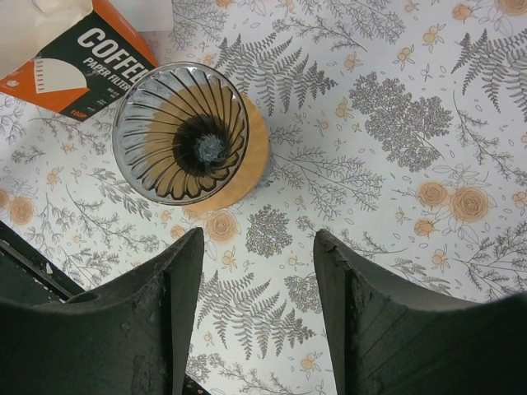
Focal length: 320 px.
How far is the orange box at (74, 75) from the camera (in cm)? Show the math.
Actual size ≈ 13.9 cm
Endpoints: (40, 105), (131, 27)
Apparent size = √((131 − 40)² + (105 − 27)²) = 120 px
Distance from the camera = focal length × actual size ÷ apparent size = 320 × 13.9 ÷ 120 = 37.1 cm
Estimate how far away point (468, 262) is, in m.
0.358
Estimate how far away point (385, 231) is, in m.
0.373
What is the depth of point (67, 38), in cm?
30.8
